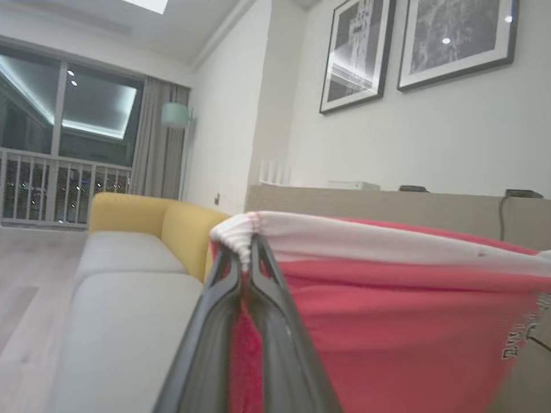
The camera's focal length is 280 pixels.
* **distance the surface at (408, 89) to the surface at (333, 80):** 1.5ft
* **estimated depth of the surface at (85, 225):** 8.9ft
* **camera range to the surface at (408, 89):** 4.0ft
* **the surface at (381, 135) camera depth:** 4.3ft
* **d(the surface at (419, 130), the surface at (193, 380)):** 4.3ft
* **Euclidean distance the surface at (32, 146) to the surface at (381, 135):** 10.0ft
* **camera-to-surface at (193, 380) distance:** 0.2ft
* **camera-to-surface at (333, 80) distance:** 5.1ft
